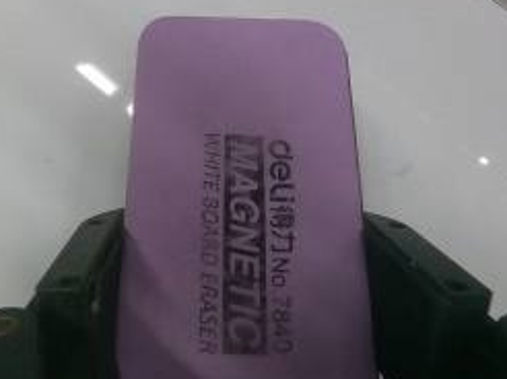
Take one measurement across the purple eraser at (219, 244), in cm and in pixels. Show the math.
Actual size ≈ 4.3 cm
Edge pixels: (126, 244), (361, 244)
Apparent size = 361 − 126 = 235 px
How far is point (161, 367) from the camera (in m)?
0.076
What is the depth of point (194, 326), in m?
0.077
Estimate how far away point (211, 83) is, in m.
0.090
